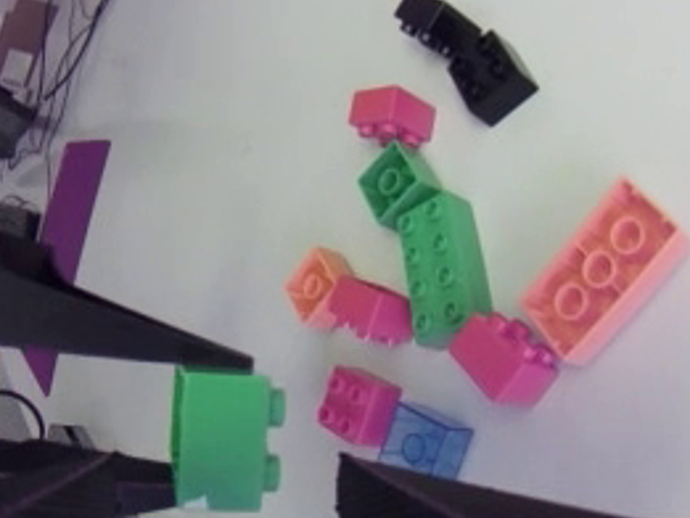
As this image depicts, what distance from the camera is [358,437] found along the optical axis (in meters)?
0.271

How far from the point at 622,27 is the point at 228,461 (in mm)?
232

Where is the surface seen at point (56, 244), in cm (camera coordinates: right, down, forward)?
(-41.9, -2.7, 81.3)

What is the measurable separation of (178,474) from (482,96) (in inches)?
8.04

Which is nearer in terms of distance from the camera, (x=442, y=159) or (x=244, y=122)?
(x=442, y=159)

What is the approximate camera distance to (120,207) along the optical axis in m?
0.633

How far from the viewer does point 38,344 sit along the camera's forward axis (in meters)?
0.138

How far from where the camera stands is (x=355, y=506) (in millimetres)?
118

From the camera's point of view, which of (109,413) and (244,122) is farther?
(109,413)

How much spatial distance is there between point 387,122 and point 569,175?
9.4 centimetres

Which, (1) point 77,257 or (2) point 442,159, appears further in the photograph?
(1) point 77,257

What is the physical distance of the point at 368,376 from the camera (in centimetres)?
28.7

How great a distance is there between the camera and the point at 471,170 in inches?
11.10

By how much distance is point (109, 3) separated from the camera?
0.917 meters

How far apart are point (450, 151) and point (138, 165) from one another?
0.425 metres

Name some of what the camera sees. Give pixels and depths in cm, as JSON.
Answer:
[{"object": "pink brick", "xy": [389, 117], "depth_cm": 28.6}, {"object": "held green brick", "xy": [226, 440], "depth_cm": 14.1}, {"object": "large orange brick", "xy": [606, 268], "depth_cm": 20.4}]

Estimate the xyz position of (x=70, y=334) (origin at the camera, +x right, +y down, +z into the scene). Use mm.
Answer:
(-69, 19, 140)

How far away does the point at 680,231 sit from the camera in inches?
7.08
